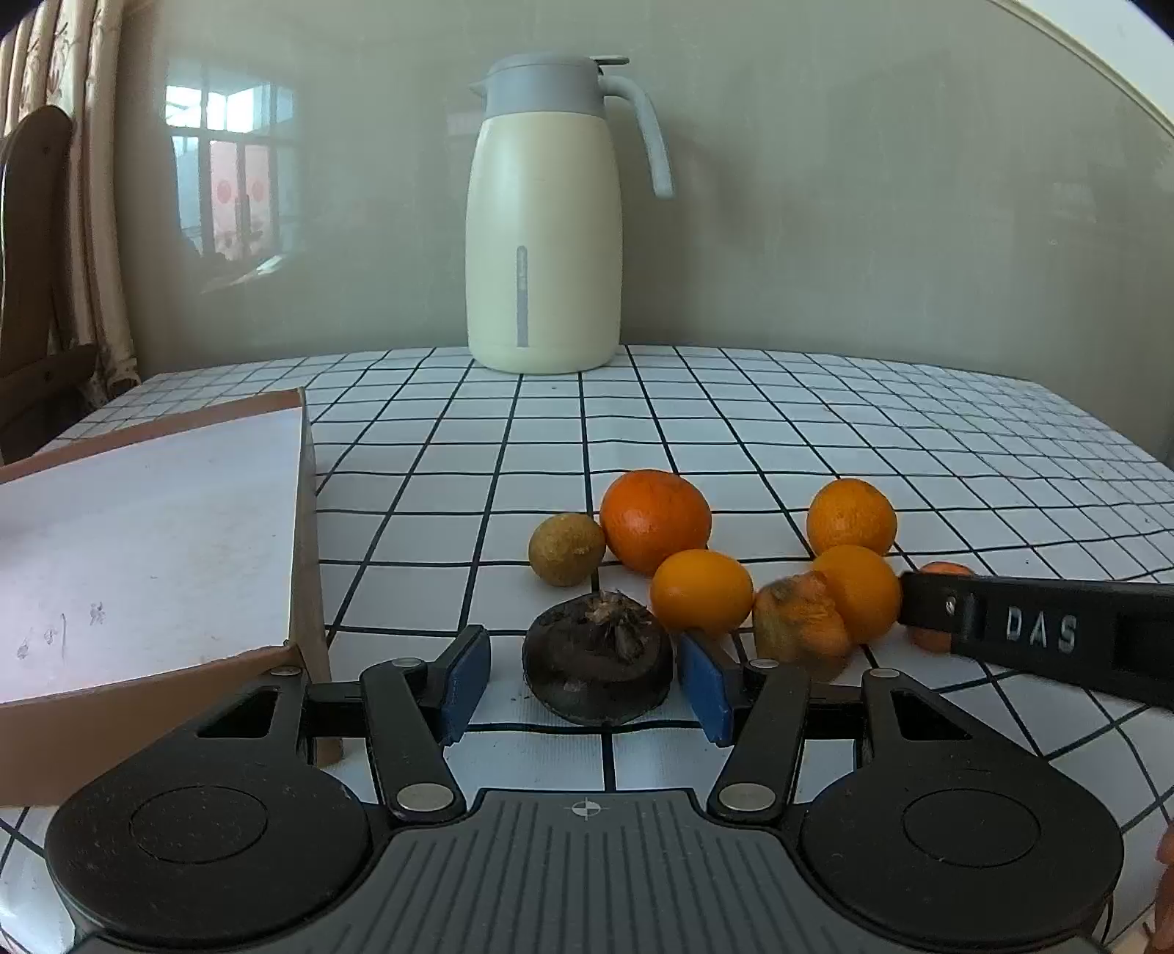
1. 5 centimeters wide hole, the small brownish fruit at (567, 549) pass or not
yep
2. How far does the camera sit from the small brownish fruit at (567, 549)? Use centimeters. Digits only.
19.4
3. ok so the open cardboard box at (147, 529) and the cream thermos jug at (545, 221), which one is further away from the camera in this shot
cream thermos jug
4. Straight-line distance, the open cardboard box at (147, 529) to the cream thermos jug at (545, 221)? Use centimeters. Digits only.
33.9
